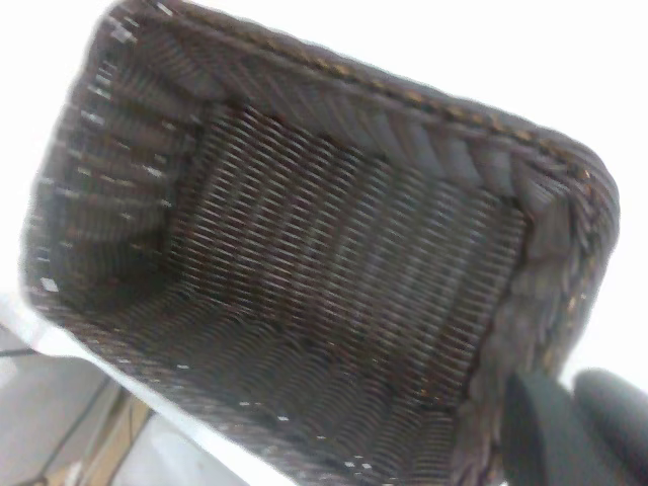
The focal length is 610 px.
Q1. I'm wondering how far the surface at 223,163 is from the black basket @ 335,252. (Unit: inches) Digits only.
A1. 4.3

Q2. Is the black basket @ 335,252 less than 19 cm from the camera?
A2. no

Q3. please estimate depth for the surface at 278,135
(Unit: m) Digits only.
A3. 0.451

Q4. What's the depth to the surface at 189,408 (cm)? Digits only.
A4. 35.1

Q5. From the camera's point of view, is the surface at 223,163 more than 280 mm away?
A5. yes

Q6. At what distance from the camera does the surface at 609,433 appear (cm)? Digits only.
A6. 10.2

